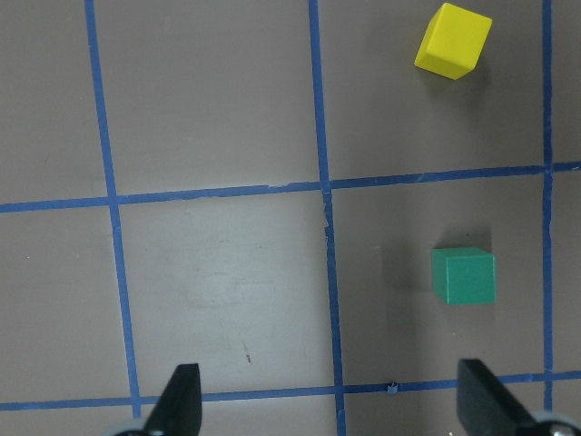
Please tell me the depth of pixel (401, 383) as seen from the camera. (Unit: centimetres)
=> 50.3 centimetres
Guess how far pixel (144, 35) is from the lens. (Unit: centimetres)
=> 44.6 centimetres
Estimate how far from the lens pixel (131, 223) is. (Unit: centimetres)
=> 48.1 centimetres
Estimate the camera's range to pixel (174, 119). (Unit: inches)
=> 18.1 inches
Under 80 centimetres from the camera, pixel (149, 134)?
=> yes
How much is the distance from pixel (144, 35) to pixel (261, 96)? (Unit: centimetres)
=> 13.8 centimetres
